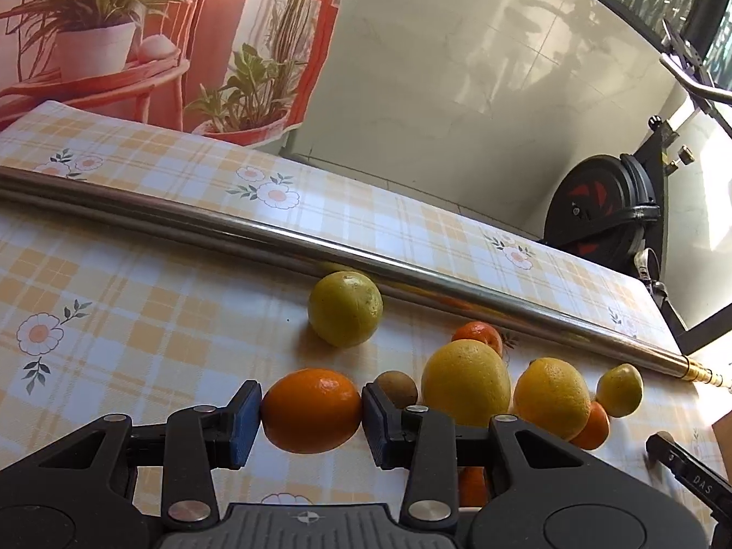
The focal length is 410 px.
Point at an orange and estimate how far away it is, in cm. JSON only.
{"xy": [312, 411], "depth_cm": 12.4}
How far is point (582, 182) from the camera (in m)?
1.117
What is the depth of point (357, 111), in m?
1.243
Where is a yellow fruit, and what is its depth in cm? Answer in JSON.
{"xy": [466, 382], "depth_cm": 21.0}
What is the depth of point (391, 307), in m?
0.300
